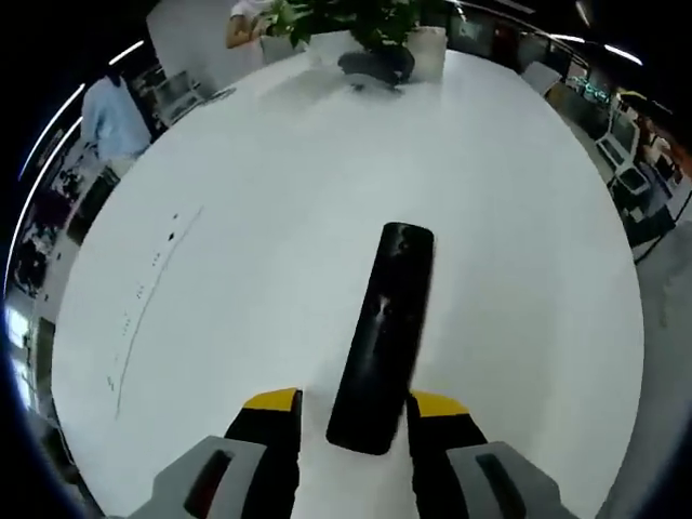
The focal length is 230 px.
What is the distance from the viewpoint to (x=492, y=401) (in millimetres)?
118

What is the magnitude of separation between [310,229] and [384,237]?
6.2cm

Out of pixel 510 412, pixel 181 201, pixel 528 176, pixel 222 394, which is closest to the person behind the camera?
pixel 510 412

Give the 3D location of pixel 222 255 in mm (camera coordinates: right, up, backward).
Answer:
(-122, 20, -181)

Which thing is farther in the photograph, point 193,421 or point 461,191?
point 461,191

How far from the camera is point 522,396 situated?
115 mm

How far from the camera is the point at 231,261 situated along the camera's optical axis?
6.98 inches

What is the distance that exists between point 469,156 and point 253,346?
0.29m

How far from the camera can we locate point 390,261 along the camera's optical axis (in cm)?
15.2

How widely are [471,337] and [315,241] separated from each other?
13.7 cm

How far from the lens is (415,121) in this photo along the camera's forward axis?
0.25 m

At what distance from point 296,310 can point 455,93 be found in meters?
0.48

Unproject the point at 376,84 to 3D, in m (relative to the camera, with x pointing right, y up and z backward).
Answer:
(0.034, 0.324, -0.283)

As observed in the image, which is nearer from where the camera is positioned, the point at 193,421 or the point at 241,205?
the point at 193,421

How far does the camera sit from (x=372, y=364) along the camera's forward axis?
127mm

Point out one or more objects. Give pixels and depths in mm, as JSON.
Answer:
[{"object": "remote", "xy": [384, 335], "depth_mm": 133}, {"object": "table", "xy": [270, 195], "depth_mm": 206}]

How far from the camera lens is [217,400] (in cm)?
13.0

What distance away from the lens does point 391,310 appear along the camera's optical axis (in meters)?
0.14
